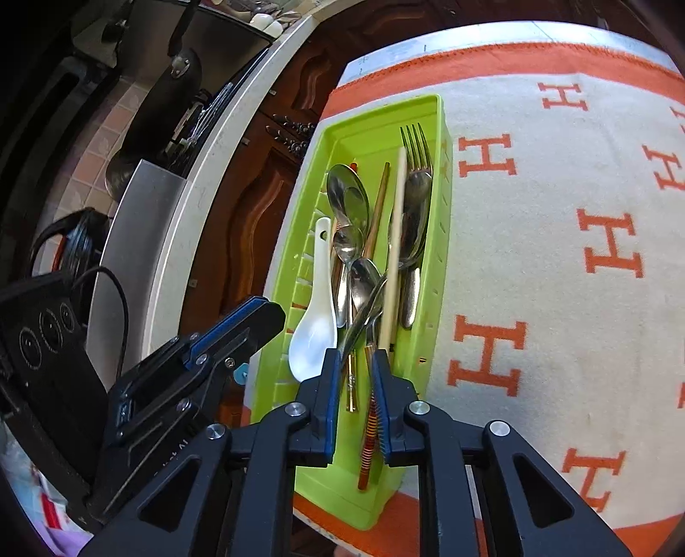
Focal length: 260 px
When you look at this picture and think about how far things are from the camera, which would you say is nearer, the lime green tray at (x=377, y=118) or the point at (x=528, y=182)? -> the point at (x=528, y=182)
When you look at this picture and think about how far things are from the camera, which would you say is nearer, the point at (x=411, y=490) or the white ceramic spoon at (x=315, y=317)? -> the point at (x=411, y=490)
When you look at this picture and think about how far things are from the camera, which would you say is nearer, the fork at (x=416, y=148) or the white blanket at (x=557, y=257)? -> the white blanket
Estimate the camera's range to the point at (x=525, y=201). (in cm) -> 14.4 centimetres
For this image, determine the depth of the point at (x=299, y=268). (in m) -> 0.207 metres
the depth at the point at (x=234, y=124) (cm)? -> 31.1 centimetres
